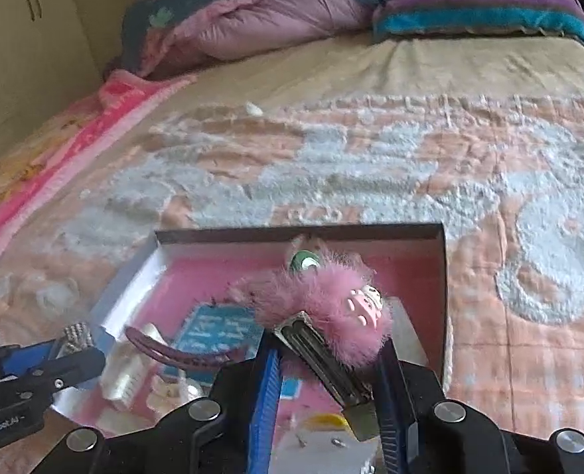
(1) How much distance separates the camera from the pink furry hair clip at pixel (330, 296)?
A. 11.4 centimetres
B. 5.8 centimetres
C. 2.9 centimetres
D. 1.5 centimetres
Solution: A
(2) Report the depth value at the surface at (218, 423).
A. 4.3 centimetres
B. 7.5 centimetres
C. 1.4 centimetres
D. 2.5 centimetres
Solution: B
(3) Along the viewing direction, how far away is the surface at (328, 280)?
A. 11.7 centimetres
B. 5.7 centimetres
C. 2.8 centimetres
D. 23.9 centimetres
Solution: A
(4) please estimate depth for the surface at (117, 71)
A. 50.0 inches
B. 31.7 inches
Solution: A
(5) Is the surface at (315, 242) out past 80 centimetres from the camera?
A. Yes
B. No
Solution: B
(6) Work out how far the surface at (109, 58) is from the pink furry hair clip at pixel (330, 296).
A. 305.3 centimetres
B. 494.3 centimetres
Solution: A
